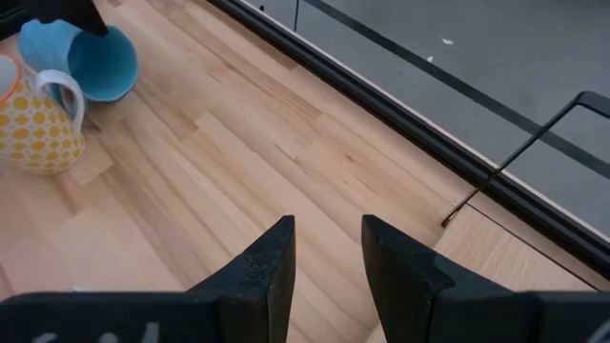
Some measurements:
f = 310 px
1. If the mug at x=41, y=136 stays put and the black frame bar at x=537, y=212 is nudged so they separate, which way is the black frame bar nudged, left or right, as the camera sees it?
Right
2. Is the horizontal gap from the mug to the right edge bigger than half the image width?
Yes
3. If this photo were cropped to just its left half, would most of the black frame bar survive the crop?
No
